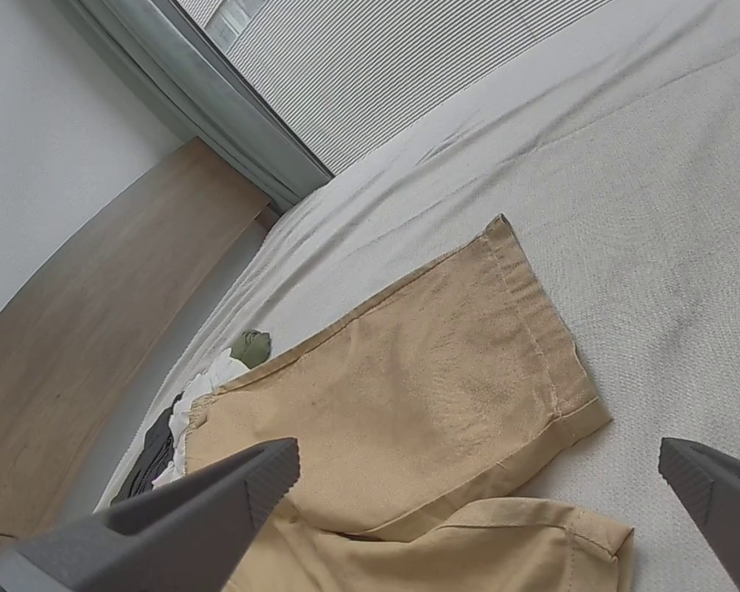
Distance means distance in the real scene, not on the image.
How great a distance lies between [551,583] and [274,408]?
13.44 inches

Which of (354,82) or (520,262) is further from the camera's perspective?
(354,82)

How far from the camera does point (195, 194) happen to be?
1330mm

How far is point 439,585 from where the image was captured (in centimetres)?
15.5

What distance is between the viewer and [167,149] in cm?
137.4

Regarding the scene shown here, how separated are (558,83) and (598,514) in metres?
0.554

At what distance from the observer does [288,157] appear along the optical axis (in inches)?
53.29

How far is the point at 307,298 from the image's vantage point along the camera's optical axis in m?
0.613

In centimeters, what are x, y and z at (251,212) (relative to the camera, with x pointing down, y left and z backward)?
(-30.6, 45.7, -145.7)

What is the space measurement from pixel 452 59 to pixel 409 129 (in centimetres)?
25.1

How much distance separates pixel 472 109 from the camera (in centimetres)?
70.3

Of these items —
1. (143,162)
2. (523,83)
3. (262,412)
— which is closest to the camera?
(262,412)

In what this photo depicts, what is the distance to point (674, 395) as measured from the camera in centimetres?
13.1

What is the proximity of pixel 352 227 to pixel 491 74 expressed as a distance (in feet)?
1.898

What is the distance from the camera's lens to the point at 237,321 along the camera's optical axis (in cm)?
86.5

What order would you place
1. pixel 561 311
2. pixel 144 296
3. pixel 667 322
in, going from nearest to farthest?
pixel 667 322, pixel 561 311, pixel 144 296

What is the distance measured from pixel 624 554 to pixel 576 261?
7.15 inches

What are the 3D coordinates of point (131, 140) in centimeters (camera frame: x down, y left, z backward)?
(-52.9, 90.2, -128.6)

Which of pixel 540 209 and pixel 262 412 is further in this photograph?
pixel 262 412

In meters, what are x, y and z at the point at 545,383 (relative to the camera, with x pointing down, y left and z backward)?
(0.048, -0.089, -0.183)

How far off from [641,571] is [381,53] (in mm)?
1272

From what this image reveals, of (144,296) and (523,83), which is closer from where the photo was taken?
(523,83)

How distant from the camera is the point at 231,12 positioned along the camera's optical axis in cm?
112.8
